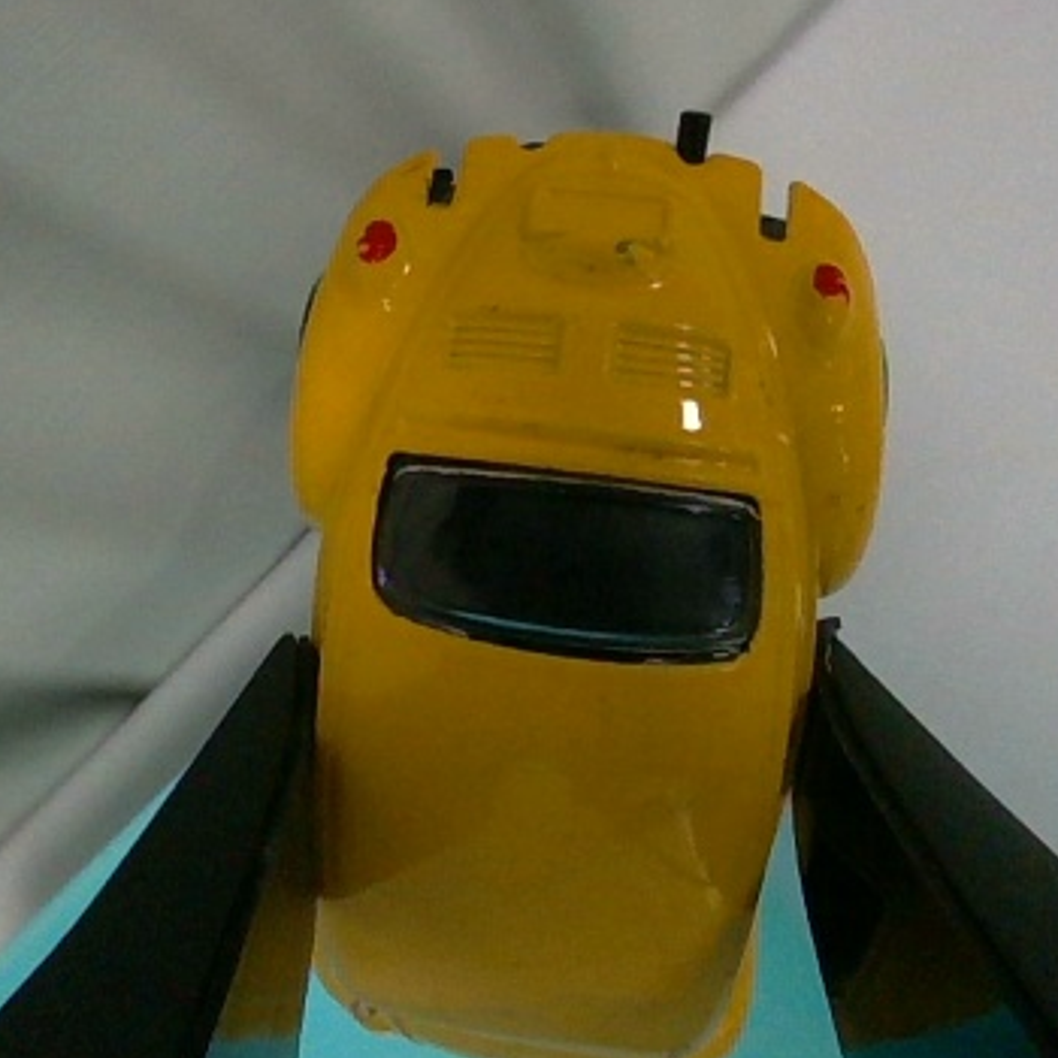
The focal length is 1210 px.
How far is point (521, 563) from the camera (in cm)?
8.3
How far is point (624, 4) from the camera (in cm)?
30.1
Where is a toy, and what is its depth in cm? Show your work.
Position in the image: (569, 590)
Edges: (315, 598), (814, 598)
Apparent span = 814 - 315 = 499 px
Actual span ≈ 3.5 cm
Distance from the camera = focal length · actual span / apparent span = 1210 · 3.5 / 499 = 8.5 cm
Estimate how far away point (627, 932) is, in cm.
8.6
